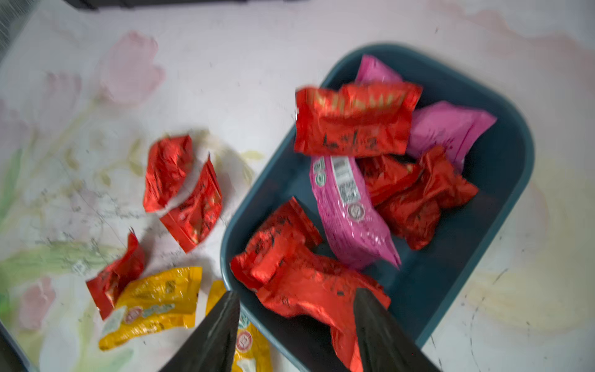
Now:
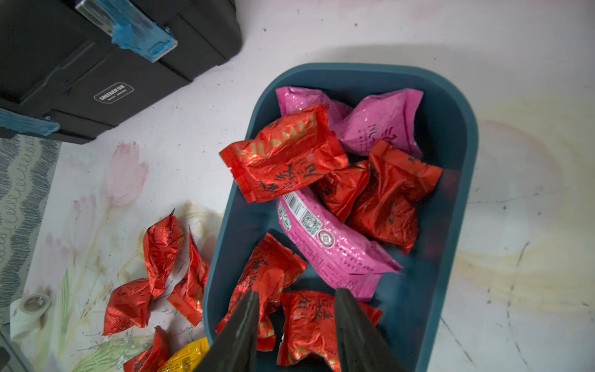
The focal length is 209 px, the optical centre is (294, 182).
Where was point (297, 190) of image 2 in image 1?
[352, 157]
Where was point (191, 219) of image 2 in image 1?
[204, 149]
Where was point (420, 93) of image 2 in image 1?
[493, 120]
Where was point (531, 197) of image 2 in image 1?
[522, 237]
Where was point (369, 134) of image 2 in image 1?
[435, 136]
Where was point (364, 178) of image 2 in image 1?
[412, 173]
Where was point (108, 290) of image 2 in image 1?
[78, 188]
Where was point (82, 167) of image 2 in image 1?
[70, 37]
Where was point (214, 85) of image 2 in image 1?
[271, 19]
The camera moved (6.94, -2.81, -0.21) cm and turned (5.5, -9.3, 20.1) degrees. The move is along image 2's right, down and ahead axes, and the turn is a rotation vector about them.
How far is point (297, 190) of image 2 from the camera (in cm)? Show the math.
Match in image 1: (352, 157)
Lens distortion: small
Corrected for the turn = (352, 157) rotated by (-5.5, 9.3, -20.1) degrees = (379, 151)
Shift in x = 379 − 297 = 82 px
Pixels from centre = 379 − 294 = 85 px
Depth = (focal length × move right − pixels from centre × move ahead) ÷ shift = (209 × 6.94 − 85 × (-0.21)) ÷ 82 = (1450.46 − (-17.85)) ÷ 82 = 1468.31 ÷ 82 = 17.9 cm
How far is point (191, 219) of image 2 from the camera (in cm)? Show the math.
Match in image 1: (204, 149)
Lens distortion: small
Corrected for the turn = (204, 149) rotated by (-5.5, 9.3, -20.1) degrees = (240, 195)
Shift in x = 240 − 191 = 49 px
Pixels from centre = 240 − 294 = -54 px
Depth = (focal length × move right − pixels from centre × move ahead) ÷ shift = (209 × 6.94 − (-54) × (-0.21)) ÷ 49 = (1450.46 − 11.34) ÷ 49 = 1439.12 ÷ 49 = 29.4 cm
